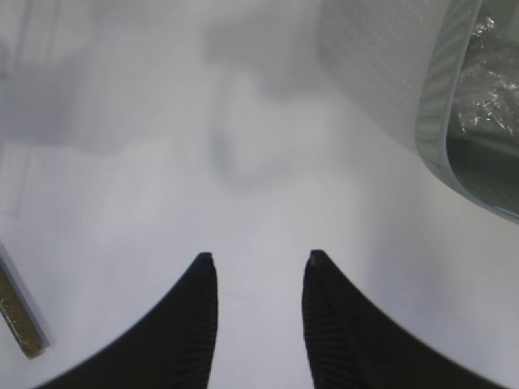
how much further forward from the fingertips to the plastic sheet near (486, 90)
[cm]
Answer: 14.1 cm
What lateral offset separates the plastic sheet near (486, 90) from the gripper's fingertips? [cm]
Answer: right by 14.2 cm
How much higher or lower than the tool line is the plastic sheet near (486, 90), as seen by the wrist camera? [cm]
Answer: up by 2.2 cm
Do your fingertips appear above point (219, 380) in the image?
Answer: yes
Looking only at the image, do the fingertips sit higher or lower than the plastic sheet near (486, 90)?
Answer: lower
